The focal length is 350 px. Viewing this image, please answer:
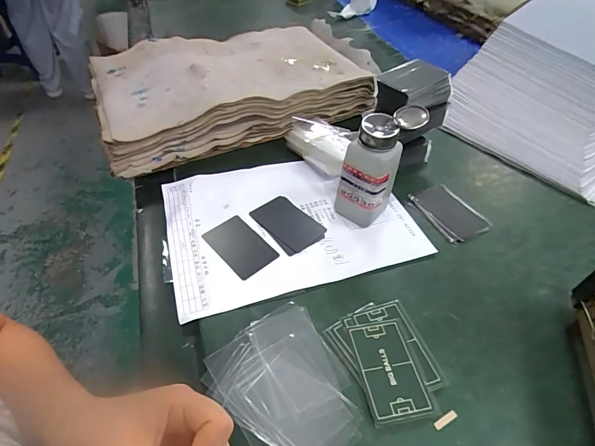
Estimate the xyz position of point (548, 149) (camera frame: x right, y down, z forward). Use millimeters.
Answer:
(373, -110, 538)

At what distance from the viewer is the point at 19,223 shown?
1400mm

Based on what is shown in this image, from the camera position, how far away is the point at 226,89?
493 millimetres

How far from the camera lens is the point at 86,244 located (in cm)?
137.6

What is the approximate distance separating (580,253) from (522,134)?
0.223 m

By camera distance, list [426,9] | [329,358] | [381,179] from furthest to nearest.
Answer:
1. [426,9]
2. [381,179]
3. [329,358]

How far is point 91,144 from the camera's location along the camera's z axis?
169.5 cm

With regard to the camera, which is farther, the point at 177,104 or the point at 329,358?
the point at 177,104

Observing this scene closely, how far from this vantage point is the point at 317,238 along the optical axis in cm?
42.6

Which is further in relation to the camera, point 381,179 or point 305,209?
point 305,209

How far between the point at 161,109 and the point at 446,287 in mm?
429

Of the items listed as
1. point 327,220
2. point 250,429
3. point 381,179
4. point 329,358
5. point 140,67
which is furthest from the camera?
point 140,67

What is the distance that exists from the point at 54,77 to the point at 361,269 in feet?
7.518

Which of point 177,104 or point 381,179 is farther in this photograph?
point 177,104

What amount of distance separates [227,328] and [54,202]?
4.978ft

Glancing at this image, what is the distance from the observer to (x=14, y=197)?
1.468m

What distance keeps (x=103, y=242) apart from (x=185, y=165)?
1.095m

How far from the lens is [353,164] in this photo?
39.1cm

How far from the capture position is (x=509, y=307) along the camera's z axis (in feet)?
1.225

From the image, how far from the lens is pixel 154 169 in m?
0.493

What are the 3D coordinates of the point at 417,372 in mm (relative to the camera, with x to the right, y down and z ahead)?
(106, 134, 318)

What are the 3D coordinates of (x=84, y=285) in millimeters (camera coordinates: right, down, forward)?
(-758, 223, 1235)

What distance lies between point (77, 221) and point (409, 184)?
4.705 ft
